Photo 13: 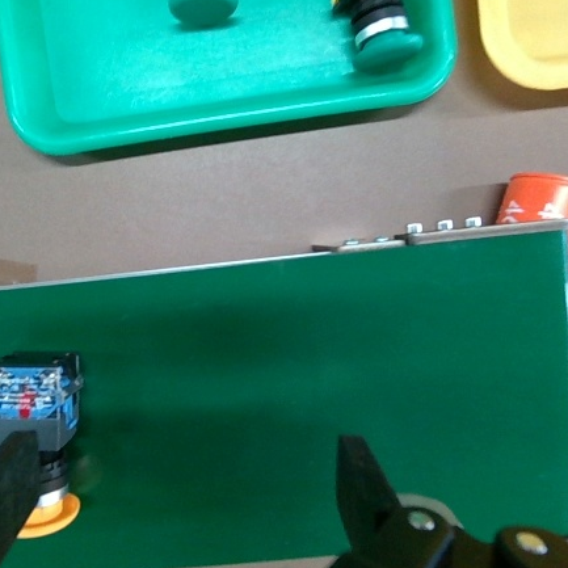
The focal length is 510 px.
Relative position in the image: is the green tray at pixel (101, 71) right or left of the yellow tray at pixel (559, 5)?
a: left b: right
a
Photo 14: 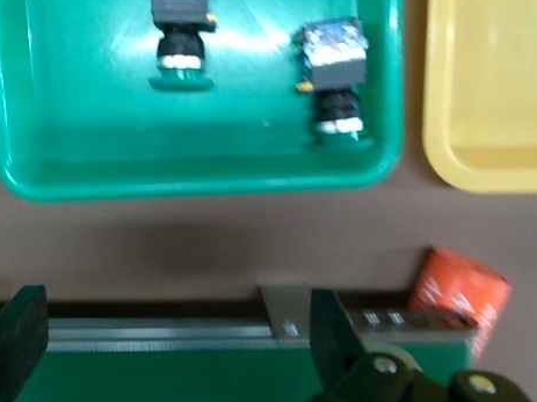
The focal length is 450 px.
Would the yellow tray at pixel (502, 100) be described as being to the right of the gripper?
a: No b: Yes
b
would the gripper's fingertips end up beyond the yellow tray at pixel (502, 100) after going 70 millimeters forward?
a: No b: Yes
a
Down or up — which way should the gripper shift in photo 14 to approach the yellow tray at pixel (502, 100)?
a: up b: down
a
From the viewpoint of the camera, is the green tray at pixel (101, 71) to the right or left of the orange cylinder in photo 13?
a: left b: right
a
